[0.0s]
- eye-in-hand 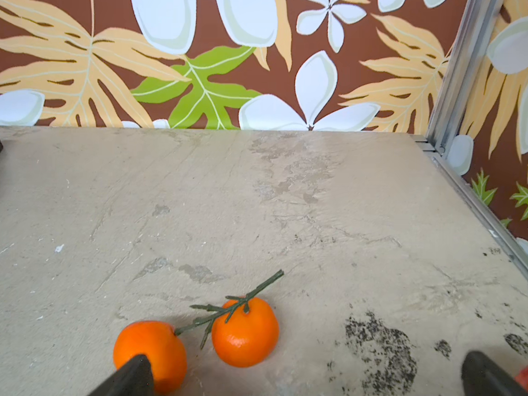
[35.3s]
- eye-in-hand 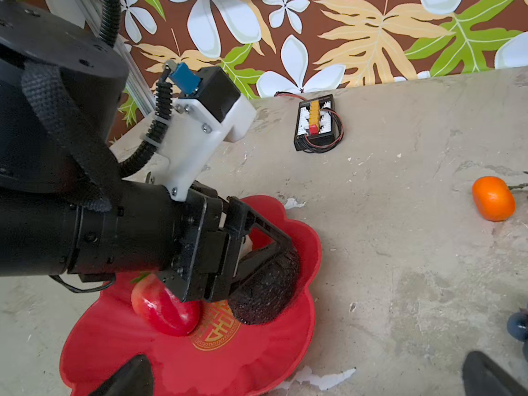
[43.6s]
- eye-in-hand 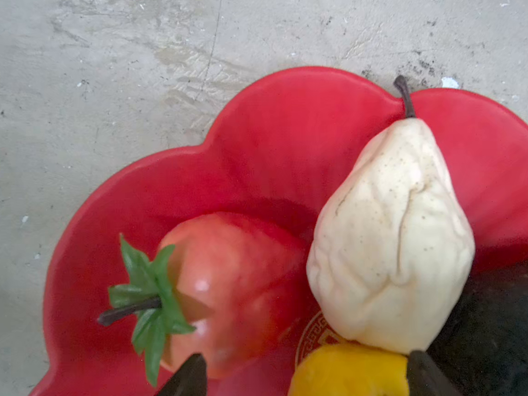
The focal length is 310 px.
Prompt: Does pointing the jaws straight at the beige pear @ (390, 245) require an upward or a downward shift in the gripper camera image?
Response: up

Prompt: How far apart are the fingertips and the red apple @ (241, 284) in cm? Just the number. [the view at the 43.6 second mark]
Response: 3.4

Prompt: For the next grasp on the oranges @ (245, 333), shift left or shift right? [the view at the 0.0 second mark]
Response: left

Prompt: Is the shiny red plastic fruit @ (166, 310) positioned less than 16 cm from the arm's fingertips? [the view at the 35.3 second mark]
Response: no

